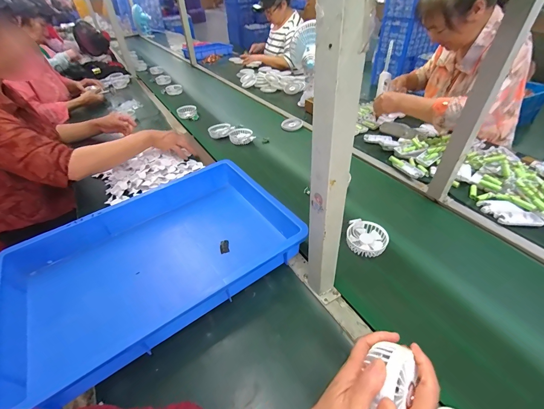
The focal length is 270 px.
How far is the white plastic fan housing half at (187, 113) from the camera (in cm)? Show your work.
Endpoints: (176, 113), (197, 113)
True size ≈ 9.9 cm
Apparent size = 197 - 176 = 21 px
Depth = focal length × true size / apparent size = 270 × 9.9 / 21 = 127.3 cm
